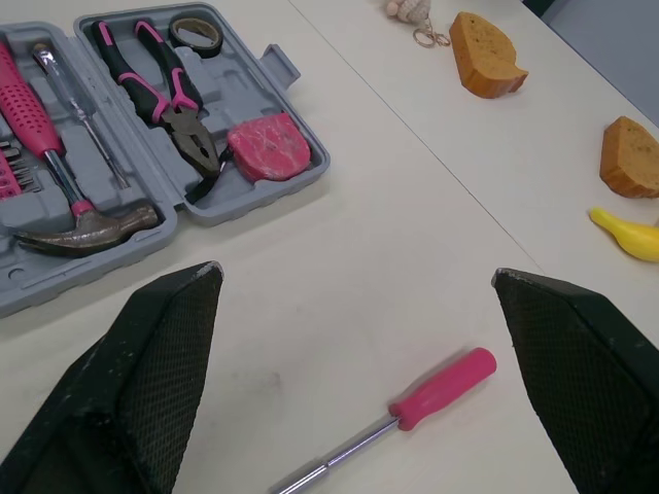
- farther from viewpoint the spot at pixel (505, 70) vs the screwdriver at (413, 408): the spot at pixel (505, 70)
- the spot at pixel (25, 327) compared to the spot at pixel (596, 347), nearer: the spot at pixel (596, 347)
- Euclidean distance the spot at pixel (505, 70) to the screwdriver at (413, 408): 0.397 m
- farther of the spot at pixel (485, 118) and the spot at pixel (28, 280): the spot at pixel (485, 118)
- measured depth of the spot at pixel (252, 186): 0.296 m
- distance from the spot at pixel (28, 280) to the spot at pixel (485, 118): 0.437 m
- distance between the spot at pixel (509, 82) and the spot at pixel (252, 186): 0.337 m
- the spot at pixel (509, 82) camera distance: 0.455 m
